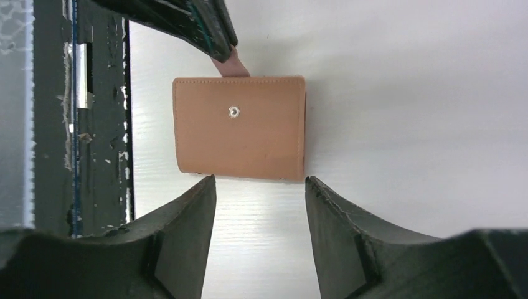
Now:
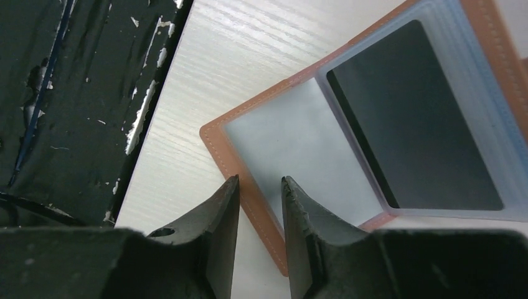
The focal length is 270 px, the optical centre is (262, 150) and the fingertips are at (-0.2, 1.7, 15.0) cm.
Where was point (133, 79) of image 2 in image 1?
[117, 193]
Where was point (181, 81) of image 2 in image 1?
[142, 181]
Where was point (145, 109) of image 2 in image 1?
[129, 207]
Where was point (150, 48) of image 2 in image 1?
[120, 171]
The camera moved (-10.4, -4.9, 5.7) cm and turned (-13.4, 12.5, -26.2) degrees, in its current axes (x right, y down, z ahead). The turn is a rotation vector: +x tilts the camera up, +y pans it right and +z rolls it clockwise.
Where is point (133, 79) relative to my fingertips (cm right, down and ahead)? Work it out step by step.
In image 1: (117, 193)
Lens distortion: small
Without the rotation = (117, 193) rotated by (13.4, -12.5, 26.2) degrees = (37, 37)
Shift in x = 37 − 133 = -96 px
Pixels from centre = 37 − 262 = -225 px
Depth = (focal length × move right − pixels from centre × move ahead) / shift = (270 × (-10.4) − (-225) × 5.7) / (-96) = (-2808 − (-1282.5)) / (-96) = -1525.5 / (-96) = 15.9 cm
Right of the camera = (x − centre x) × depth / focal length = (133 − 262) × 15.9 / 270 = -7.6 cm
Down from the camera = (y − centre y) × depth / focal length = (79 − 150) × 15.9 / 270 = -4.2 cm
Offset = (right, down, depth) − fingertips = (-7.6, -4.2, 15.9) − (-0.2, 1.7, 15.0) = (-7.4, -5.9, 0.9) cm
Between the fingers? no
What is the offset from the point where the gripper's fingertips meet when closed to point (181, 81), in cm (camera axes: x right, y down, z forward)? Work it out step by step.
In image 1: (142, 181)
Lens distortion: small
Without the rotation = (142, 181) rotated by (13.4, -12.5, 26.2) degrees = (74, 39)
Shift in x = 74 − 181 = -107 px
Pixels from centre = 74 − 262 = -188 px
Depth = (focal length × move right − pixels from centre × move ahead) / shift = (270 × (-10.4) − (-188) × 5.7) / (-107) = (-2808 − (-1071.6)) / (-107) = -1736.4 / (-107) = 16.2 cm
Right of the camera = (x − centre x) × depth / focal length = (181 − 262) × 16.2 / 270 = -4.9 cm
Down from the camera = (y − centre y) × depth / focal length = (81 − 150) × 16.2 / 270 = -4.1 cm
Offset = (right, down, depth) − fingertips = (-4.9, -4.1, 16.2) − (-0.2, 1.7, 15.0) = (-4.7, -5.8, 1.2) cm
Between the fingers? no
